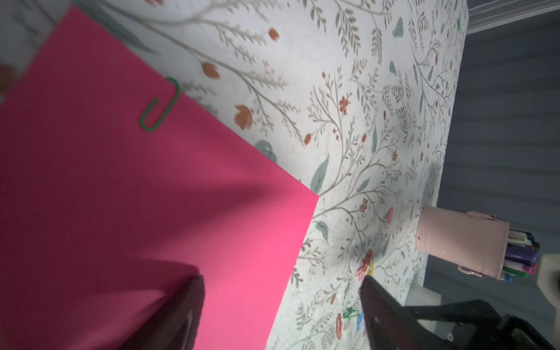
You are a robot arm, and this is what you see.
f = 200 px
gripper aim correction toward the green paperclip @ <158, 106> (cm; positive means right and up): (-5, +8)
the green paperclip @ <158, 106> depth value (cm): 8
